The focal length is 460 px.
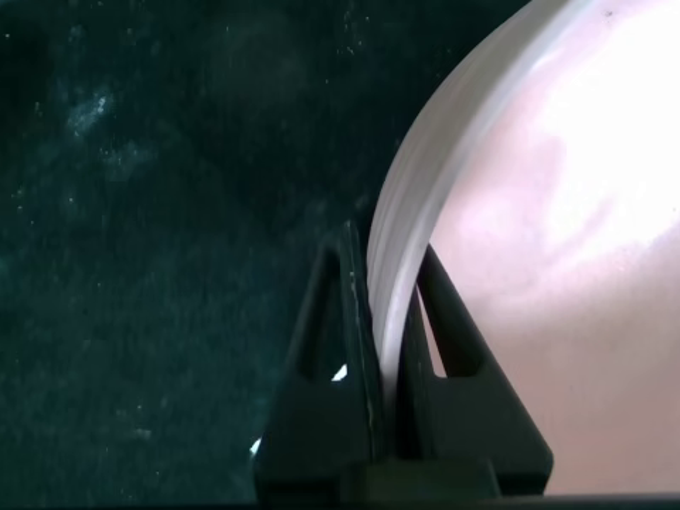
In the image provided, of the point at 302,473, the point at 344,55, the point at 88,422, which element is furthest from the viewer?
the point at 88,422

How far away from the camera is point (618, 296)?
149 millimetres

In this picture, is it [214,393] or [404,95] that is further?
[214,393]

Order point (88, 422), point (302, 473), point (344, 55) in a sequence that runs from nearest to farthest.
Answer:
1. point (302, 473)
2. point (344, 55)
3. point (88, 422)

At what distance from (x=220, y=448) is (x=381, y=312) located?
4.24 inches

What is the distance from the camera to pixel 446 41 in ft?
0.427

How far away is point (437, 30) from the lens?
129 mm

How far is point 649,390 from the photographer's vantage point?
5.90 inches

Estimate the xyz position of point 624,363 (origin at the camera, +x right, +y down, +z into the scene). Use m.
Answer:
(0.093, 0.035, 0.151)

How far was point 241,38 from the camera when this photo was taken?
12.1 centimetres

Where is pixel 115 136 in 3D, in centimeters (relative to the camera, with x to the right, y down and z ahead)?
(-6.1, -3.2, 12.3)

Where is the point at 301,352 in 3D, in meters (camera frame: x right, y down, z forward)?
(-0.007, 0.018, 0.083)

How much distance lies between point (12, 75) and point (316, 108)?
0.079 m

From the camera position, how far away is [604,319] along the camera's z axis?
0.492ft

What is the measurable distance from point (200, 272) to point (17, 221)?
0.052 meters

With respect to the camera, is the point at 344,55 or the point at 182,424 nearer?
the point at 344,55

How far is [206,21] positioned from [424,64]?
0.200 ft

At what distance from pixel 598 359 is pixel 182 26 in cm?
16.0

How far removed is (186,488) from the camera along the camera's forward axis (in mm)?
164

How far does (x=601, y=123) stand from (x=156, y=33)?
0.122 metres

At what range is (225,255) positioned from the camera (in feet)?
0.456

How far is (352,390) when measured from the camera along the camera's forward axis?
75 millimetres
